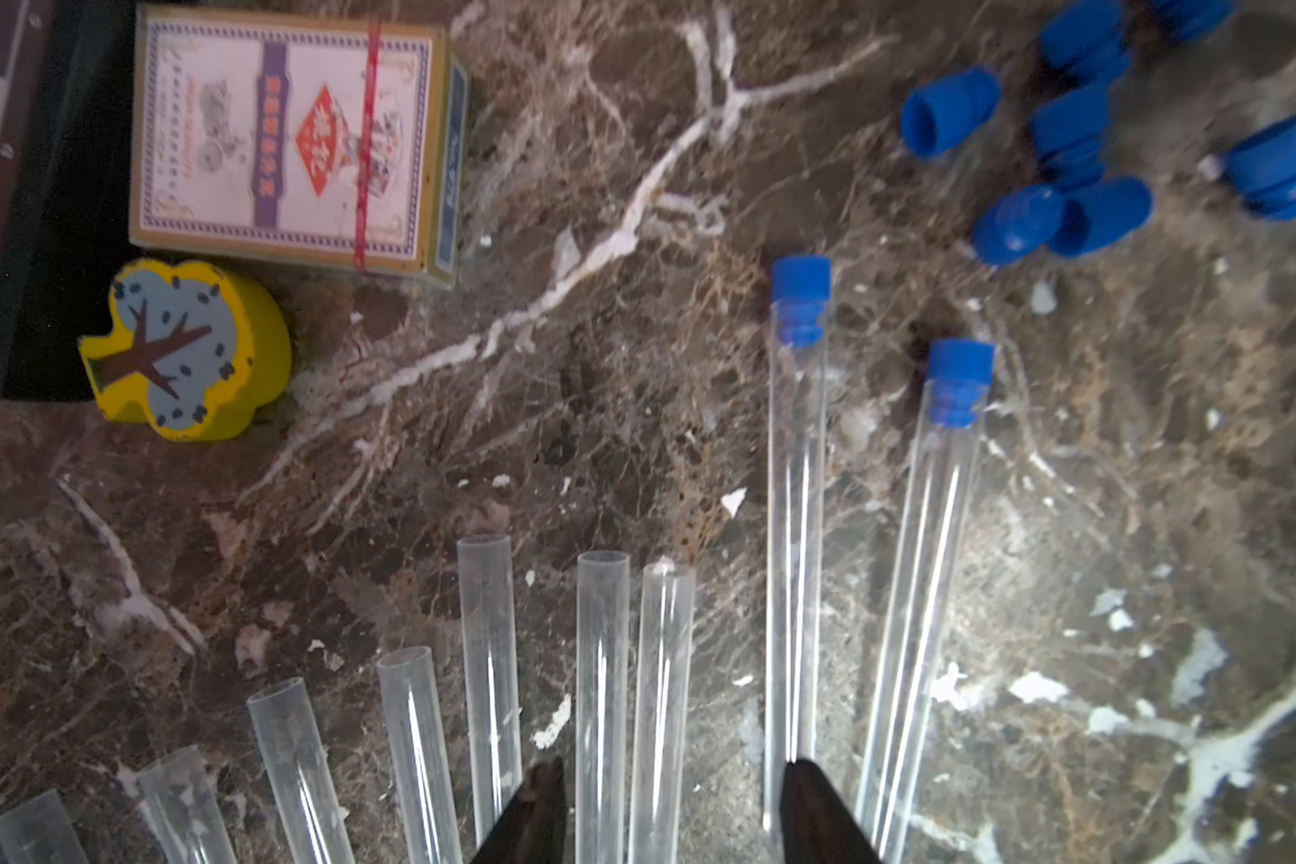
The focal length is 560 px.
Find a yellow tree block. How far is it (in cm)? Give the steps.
Location: (188, 365)
Edge pixels: (159, 434), (214, 267)
Span in pixels = sqrt((214 - 159)^2 + (434 - 267)^2) = 176 px
True span: about 4.9 cm
Depth = focal length * true span / span in pixels = 560 * 4.9 / 176 = 15.6 cm
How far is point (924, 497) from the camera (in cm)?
15.7
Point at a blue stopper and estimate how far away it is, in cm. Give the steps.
Location: (952, 105)
Edge pixels: (934, 82), (966, 137)
Span in pixels = sqrt((966 - 934)^2 + (137 - 82)^2) = 64 px
True span: about 1.5 cm
Depth = focal length * true span / span in pixels = 560 * 1.5 / 64 = 13.1 cm
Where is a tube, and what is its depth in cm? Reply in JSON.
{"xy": [282, 710], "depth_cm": 17.3}
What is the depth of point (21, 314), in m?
0.154
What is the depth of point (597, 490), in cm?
16.8
